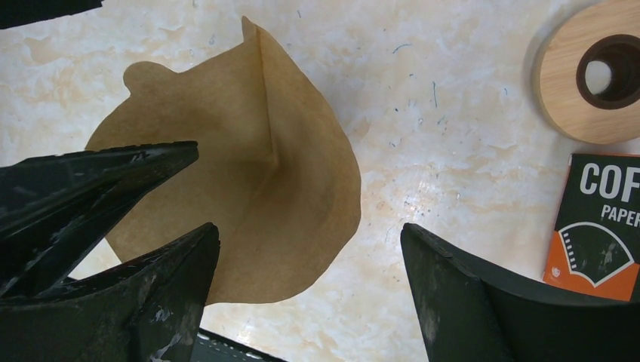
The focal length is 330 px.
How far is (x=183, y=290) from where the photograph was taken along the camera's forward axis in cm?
10.7

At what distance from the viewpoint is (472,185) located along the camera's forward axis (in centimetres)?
32.5

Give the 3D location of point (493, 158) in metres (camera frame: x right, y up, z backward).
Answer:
(0.171, 0.024, -0.319)

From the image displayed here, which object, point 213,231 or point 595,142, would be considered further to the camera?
point 595,142

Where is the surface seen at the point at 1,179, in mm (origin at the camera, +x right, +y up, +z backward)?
(-77, 1, -78)

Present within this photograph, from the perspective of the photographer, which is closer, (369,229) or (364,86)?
(364,86)

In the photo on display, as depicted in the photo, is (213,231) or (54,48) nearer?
(213,231)

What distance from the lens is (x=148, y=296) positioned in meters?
0.085

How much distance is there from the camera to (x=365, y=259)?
0.347 m

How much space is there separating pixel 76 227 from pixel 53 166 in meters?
0.032

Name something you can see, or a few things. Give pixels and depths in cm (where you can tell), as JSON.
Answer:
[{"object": "brown paper coffee filter", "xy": [249, 166]}, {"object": "black-and-orange coffee filter box", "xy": [600, 226], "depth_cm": 26.8}]

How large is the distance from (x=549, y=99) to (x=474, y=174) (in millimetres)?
90

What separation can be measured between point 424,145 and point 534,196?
0.120 metres

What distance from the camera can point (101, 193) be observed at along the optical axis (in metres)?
0.108

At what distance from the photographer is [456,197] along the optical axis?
0.328 m

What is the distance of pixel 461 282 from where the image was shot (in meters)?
0.090

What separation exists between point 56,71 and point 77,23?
56 mm

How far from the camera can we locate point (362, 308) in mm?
356
